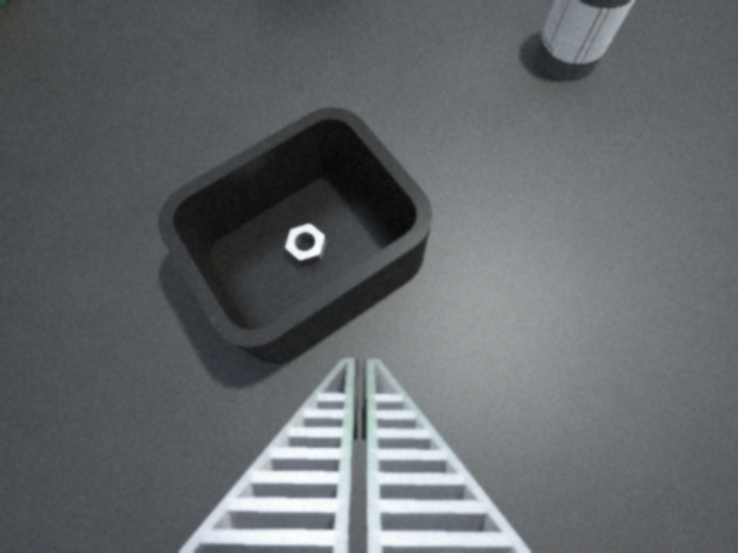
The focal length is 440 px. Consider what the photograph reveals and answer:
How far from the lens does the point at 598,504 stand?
212mm

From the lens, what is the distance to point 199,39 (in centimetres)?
32.0

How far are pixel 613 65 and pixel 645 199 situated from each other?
0.10 meters

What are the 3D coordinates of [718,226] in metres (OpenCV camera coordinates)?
(0.205, -0.029, 0.258)

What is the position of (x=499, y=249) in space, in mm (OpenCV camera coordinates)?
(76, -16, 257)

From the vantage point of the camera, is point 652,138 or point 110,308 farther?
point 652,138

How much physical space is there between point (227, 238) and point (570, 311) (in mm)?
201

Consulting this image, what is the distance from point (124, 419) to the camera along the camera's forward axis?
0.23 meters

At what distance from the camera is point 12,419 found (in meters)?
0.23

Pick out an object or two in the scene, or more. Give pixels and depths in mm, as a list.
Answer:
- nut [300,236]: 255 mm
- bin [284,196]: 267 mm

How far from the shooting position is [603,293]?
247mm

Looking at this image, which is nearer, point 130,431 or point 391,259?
point 391,259

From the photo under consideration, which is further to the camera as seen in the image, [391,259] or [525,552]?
[391,259]

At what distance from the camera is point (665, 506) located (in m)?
0.21

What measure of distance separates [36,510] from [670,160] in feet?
1.32

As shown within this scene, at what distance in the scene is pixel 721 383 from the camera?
0.23m

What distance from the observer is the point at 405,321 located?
245 mm

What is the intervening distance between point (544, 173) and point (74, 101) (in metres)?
0.32
